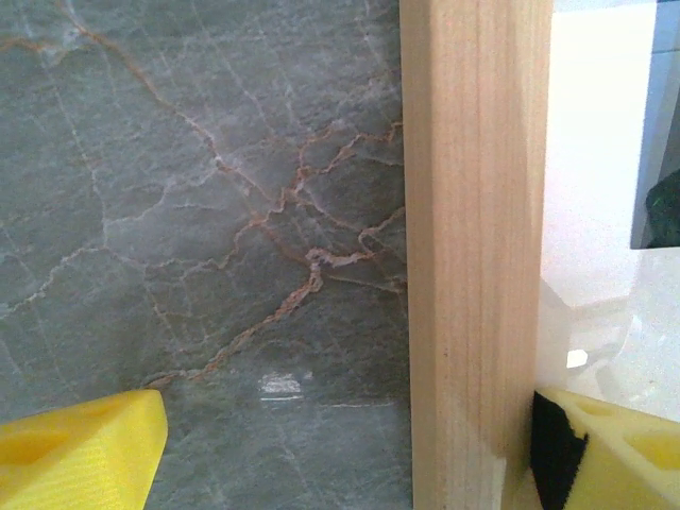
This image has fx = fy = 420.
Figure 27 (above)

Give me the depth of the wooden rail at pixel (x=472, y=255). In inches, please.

I'd estimate 3.2 in.

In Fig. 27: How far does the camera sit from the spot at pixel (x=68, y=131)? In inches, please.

Its depth is about 3.3 in.

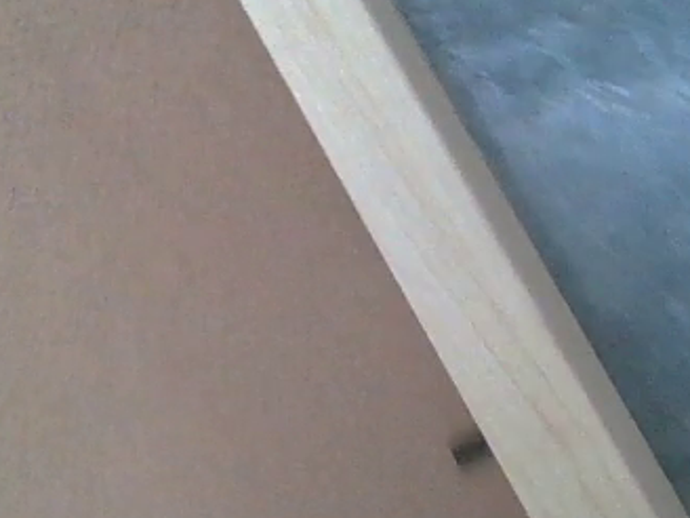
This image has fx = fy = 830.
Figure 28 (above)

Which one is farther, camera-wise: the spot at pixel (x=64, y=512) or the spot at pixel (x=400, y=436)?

The farther one is the spot at pixel (x=64, y=512).

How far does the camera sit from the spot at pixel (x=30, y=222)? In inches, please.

It's about 7.0 in away.

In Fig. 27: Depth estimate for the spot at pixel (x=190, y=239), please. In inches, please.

The spot at pixel (x=190, y=239) sits about 3.6 in away.

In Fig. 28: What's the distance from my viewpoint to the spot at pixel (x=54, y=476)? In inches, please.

Its depth is about 7.1 in.

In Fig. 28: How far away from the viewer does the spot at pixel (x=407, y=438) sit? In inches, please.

It's 5.9 in away.

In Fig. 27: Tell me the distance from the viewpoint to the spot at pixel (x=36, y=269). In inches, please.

Around 3.6 in.

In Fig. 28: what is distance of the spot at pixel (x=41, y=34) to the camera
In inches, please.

Around 6.7 in.

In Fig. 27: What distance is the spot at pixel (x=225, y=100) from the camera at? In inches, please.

Depth: 3.3 in.

